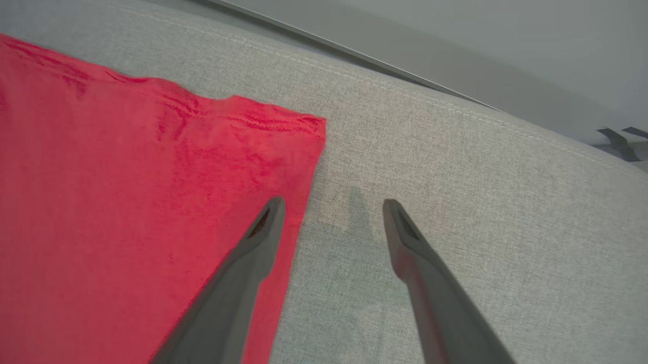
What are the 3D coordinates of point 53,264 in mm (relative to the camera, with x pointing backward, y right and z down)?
(-154, -176, 54)

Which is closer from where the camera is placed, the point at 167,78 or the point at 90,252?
the point at 90,252

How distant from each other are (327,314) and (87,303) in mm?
158

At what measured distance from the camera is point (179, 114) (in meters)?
0.167

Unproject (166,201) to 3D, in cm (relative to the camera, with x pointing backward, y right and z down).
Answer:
(-15.9, -10.0, 1.3)

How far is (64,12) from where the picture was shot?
178mm

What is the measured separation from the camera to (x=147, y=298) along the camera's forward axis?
0.511 ft

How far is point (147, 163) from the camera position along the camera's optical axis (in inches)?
6.32

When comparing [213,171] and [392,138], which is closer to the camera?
[213,171]

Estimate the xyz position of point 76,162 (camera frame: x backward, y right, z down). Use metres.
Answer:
(-0.157, -0.161, -0.012)

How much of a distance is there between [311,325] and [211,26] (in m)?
0.233

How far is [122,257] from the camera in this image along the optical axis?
156 mm

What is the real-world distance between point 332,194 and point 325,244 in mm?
35

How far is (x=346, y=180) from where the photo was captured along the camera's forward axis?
7.01 inches

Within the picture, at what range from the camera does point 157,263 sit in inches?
6.16

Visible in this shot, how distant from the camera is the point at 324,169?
0.583 ft

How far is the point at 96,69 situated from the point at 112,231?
0.116m

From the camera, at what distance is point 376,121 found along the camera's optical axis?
185 millimetres

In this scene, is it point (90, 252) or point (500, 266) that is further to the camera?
point (500, 266)

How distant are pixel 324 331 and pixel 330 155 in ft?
0.401

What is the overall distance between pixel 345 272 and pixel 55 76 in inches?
9.57
